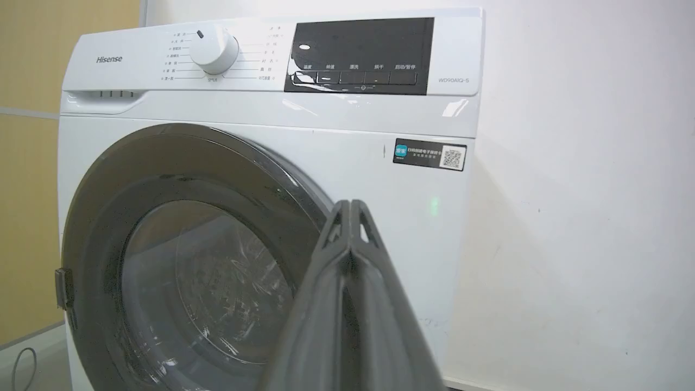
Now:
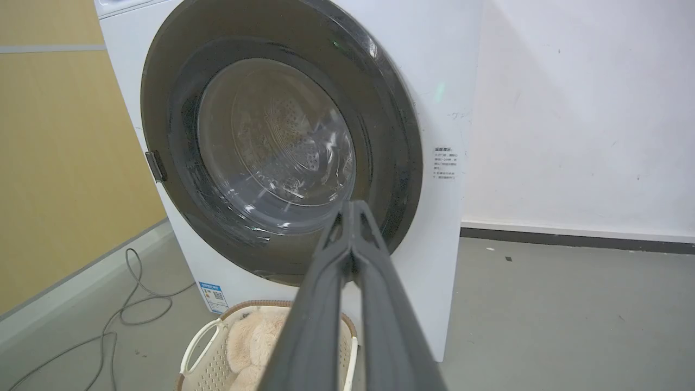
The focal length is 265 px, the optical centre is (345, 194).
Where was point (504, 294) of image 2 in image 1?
out of view
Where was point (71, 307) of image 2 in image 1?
out of view
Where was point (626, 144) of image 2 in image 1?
[612, 314]
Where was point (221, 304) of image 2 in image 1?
out of view
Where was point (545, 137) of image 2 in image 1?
[528, 294]
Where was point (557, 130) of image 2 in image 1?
[541, 288]
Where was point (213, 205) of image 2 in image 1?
[119, 352]
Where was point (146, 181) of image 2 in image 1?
hidden
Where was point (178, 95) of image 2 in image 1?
[113, 218]
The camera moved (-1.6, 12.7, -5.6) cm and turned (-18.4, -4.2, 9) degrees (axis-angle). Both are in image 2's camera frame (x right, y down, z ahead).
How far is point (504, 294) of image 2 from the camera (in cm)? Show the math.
Match in image 1: out of view, so can't triangulate
Depth by eye ≈ 73.1 cm
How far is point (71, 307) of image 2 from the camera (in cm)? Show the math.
Match in image 1: out of view, so can't triangulate
Depth by eye ≈ 82.5 cm
